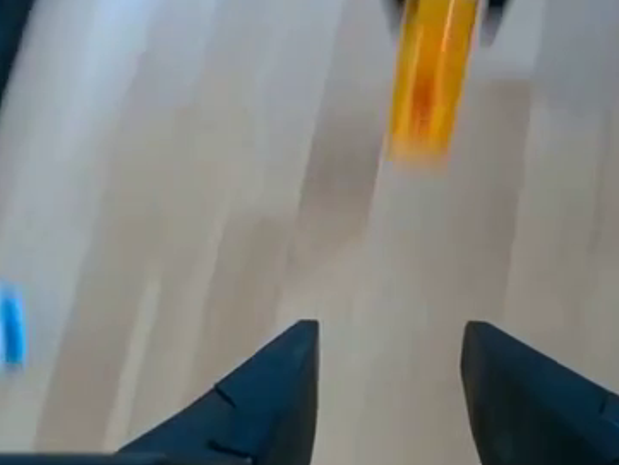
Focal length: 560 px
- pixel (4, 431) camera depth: 37.2cm
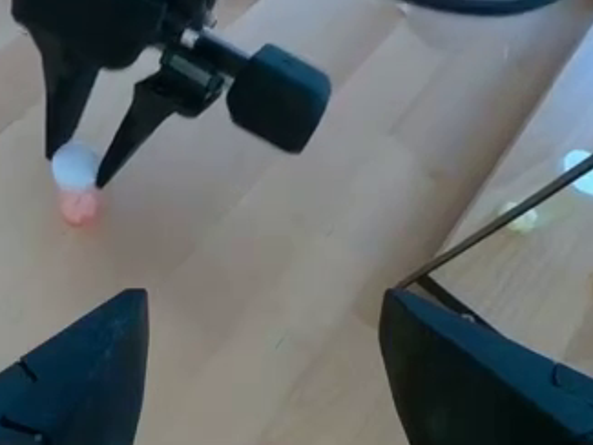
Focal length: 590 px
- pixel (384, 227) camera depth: 40.9cm
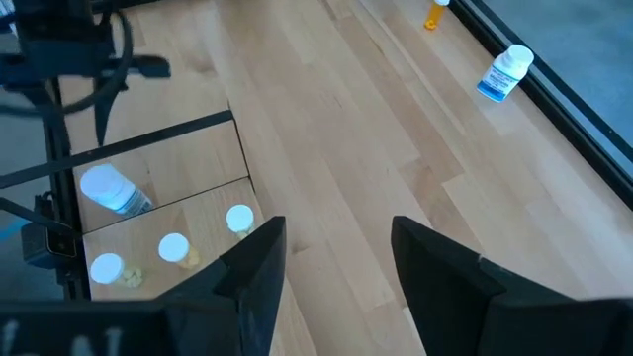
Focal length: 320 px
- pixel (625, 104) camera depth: 153.3cm
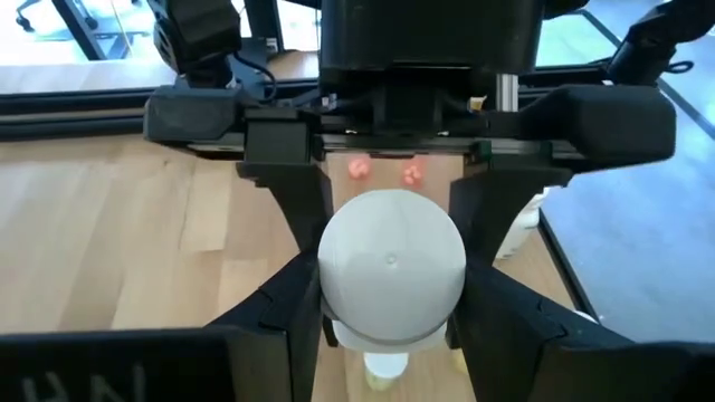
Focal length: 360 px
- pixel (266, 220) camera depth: 40.6cm
